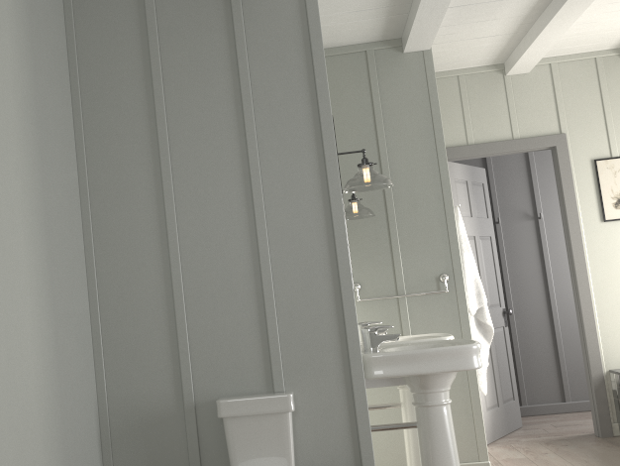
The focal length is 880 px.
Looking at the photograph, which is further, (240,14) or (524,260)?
(524,260)

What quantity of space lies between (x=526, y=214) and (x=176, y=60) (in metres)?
4.78

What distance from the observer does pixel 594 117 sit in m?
6.74

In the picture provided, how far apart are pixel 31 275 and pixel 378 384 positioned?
1821 mm

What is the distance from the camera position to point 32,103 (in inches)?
132

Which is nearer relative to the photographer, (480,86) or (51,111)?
(51,111)

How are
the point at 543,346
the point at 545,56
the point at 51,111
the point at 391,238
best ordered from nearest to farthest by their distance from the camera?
1. the point at 51,111
2. the point at 391,238
3. the point at 545,56
4. the point at 543,346

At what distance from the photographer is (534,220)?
26.2ft

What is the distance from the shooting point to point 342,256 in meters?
3.88

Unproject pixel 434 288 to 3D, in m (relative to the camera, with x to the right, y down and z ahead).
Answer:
(0.77, 0.34, 5.63)

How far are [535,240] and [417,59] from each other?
2.83 m

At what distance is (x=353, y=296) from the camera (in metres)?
3.86

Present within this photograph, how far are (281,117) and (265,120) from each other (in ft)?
0.24

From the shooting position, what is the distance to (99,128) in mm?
3945

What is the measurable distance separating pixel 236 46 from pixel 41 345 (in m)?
1.64

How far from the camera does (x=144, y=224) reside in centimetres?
391

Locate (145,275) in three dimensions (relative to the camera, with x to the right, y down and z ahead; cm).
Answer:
(-74, 19, 389)

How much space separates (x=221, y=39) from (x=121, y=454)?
1.92 metres

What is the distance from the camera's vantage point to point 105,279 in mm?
3891

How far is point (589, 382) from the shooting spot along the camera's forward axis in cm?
660

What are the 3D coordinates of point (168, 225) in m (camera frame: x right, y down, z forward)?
(-0.63, -0.03, 3.90)

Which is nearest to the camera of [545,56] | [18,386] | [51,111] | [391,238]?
[18,386]
